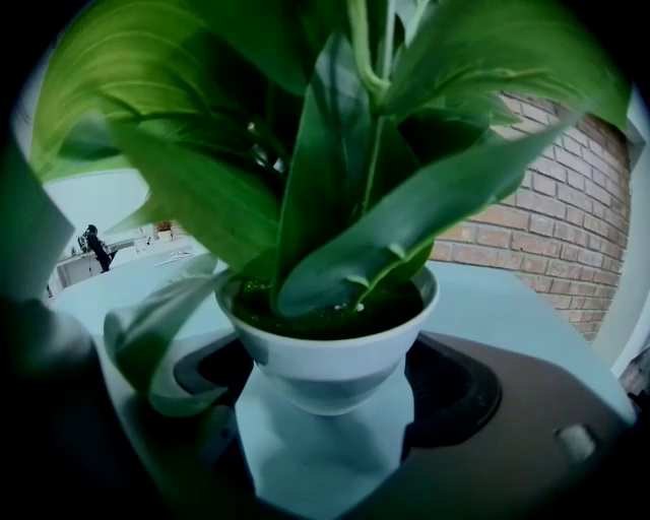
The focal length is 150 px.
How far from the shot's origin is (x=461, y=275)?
0.852ft

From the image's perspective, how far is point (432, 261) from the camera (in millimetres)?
348

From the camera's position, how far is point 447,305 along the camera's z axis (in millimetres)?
177

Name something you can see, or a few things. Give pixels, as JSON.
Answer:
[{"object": "white pot", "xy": [325, 355]}]

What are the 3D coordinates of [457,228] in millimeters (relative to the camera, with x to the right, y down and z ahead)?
(336, -75, 320)

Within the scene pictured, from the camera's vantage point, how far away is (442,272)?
281mm

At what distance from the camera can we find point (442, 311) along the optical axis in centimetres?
16.7

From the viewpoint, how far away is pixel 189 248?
0.510 m

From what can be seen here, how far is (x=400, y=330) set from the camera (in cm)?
4.1

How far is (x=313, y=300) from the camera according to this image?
0.062 metres
